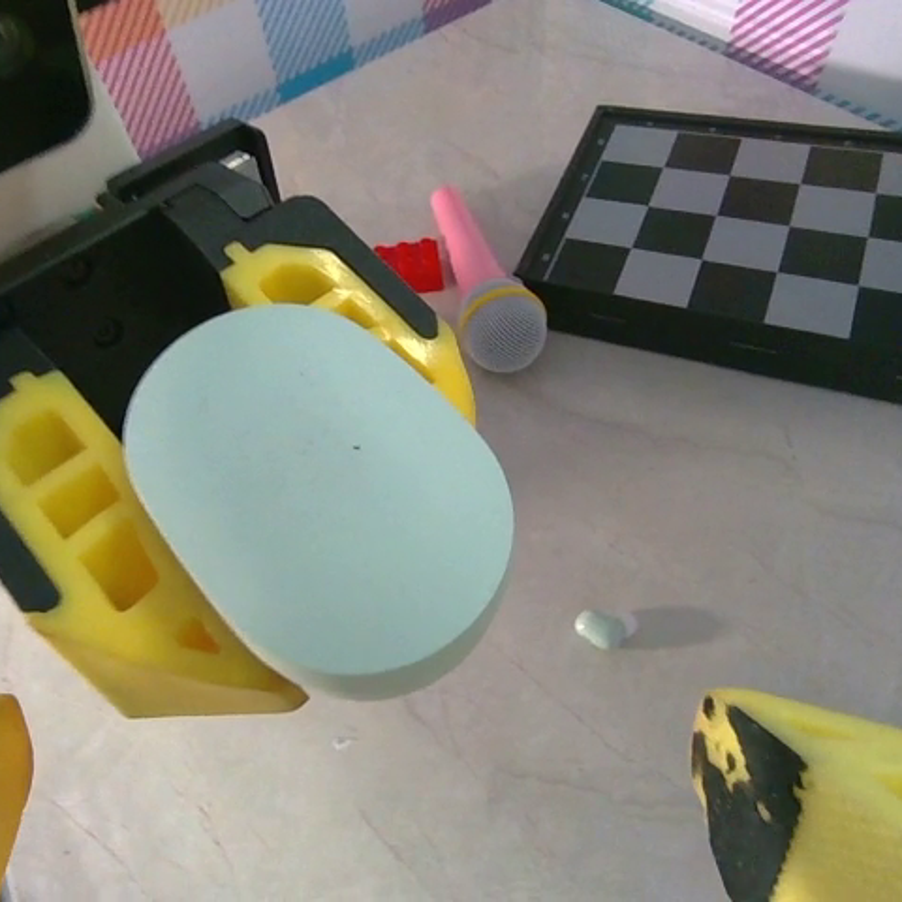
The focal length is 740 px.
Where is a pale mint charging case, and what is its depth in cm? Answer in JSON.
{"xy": [318, 498], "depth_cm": 9.0}
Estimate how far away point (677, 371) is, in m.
0.433
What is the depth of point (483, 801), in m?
0.323
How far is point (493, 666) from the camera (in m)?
0.356
